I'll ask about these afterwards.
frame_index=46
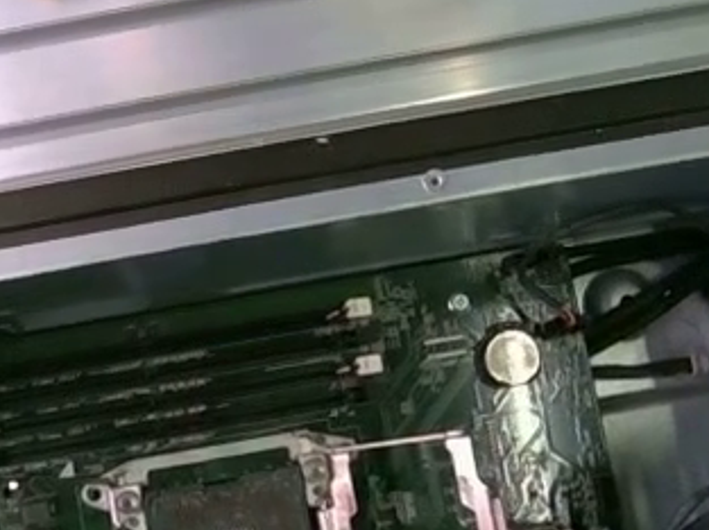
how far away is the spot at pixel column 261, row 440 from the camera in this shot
Estimated at 32.6 centimeters.
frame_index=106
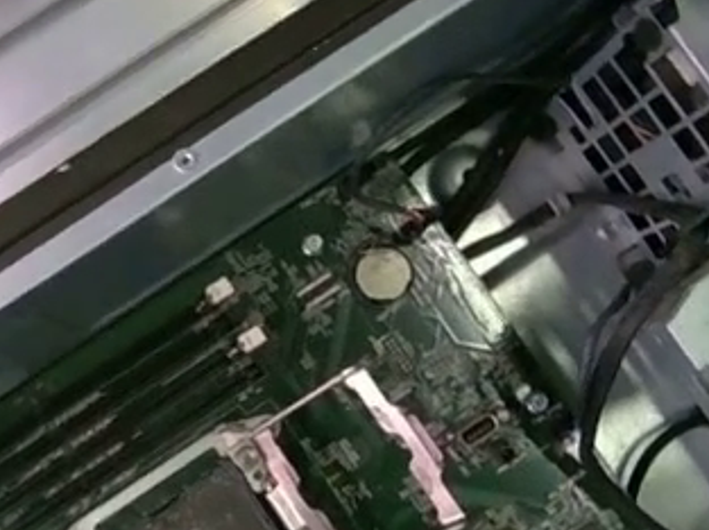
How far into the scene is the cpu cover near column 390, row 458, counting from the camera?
The cpu cover near column 390, row 458 sits about 33.1 centimeters away.
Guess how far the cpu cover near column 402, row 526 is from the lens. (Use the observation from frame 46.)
It's roughly 33.0 centimeters from the lens.
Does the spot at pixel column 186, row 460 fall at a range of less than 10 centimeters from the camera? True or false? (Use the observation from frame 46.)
False.
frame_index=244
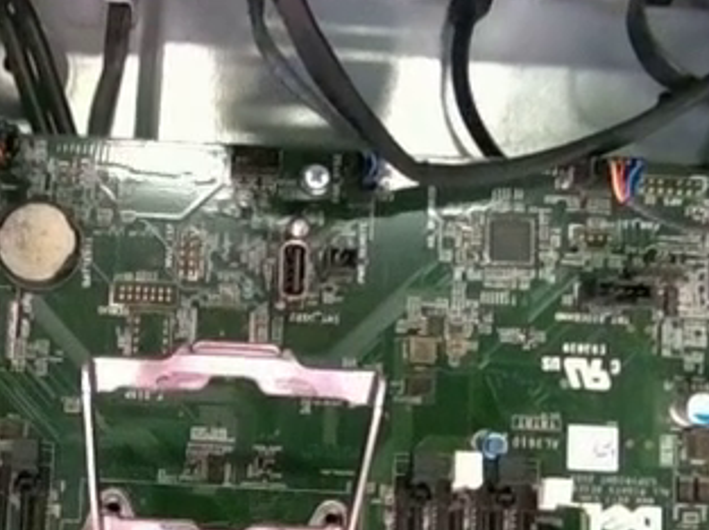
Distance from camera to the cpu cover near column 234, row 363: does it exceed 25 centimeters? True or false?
False.
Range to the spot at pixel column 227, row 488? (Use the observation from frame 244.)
22.1 centimeters.
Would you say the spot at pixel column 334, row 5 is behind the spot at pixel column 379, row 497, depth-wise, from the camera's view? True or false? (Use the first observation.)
True.
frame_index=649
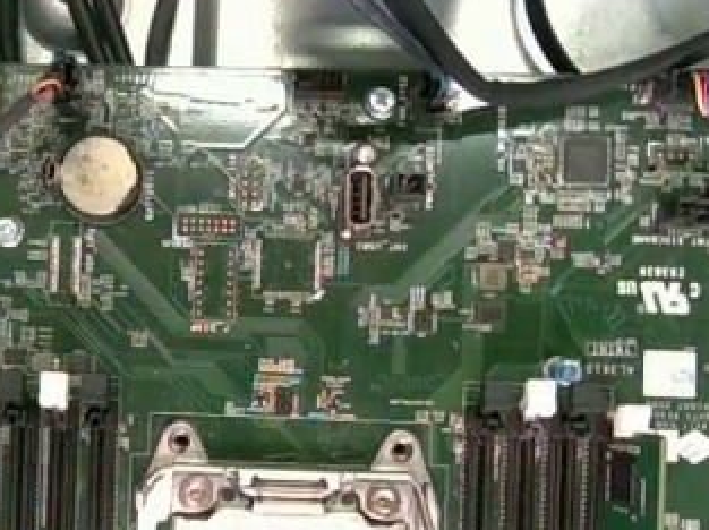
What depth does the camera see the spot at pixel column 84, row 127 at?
Maybe 22.9 centimeters.
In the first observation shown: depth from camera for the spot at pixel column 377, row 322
Its depth is about 34.2 centimeters.
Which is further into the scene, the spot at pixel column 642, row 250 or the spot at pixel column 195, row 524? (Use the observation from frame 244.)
The spot at pixel column 642, row 250 sits farther back.
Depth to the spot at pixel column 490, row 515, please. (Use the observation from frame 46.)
Maybe 33.5 centimeters.
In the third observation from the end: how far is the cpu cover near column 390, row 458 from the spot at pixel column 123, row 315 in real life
Somewhere around 11.1 centimeters.
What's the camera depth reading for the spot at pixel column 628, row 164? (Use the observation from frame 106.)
Maybe 34.6 centimeters.
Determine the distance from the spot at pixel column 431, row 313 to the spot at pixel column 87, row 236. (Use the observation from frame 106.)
The distance is about 18.3 centimeters.
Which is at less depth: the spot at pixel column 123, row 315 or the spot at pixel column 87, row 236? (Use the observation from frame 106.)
The spot at pixel column 87, row 236 is closer to the camera.
